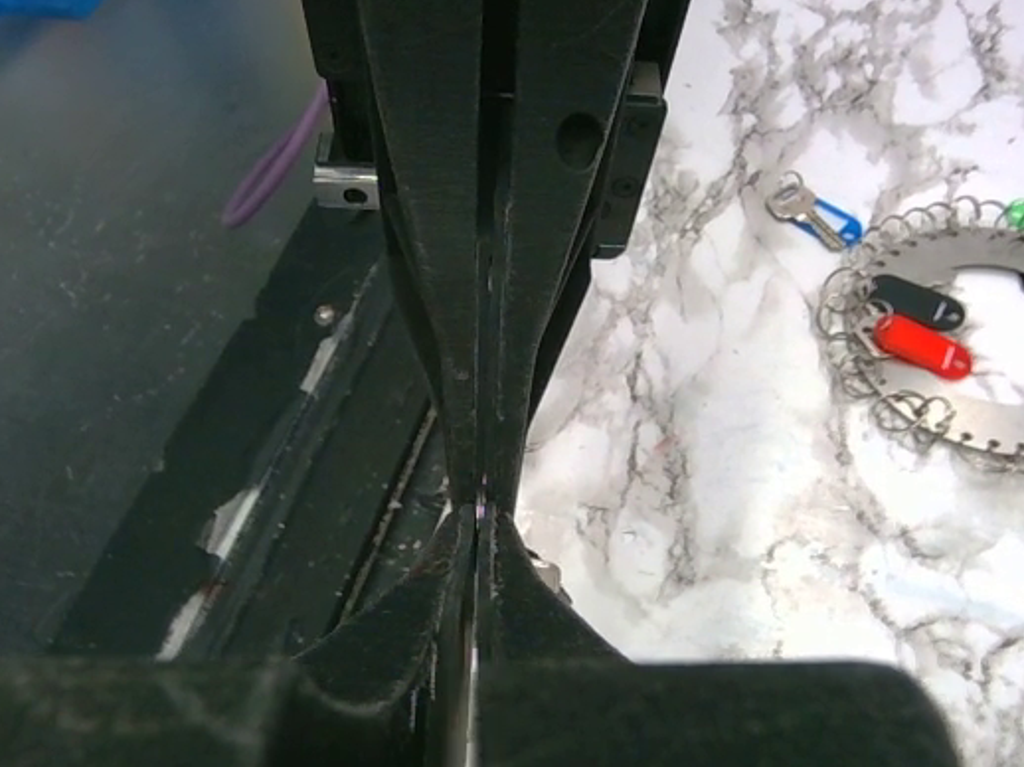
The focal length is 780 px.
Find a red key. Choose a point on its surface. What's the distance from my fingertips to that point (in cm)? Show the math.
Where the fingertips would meet: pixel (479, 534), depth ≈ 14.9 cm
Red key: pixel (912, 342), depth ≈ 37.3 cm
Forward = object depth - fingertip depth = 37.3 - 14.9 = 22.4 cm
Right of the fingertips ≈ 20.0 cm
Down from the fingertips ≈ -6.2 cm
Distance = √(forward² + right² + down²) = √(22.4² + 20.0² + (-6.2)²) = 30.7 cm
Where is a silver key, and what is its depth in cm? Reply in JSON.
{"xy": [789, 204], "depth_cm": 43.7}
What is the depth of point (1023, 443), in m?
0.344
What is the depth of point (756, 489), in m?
0.352
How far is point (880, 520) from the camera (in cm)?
33.7
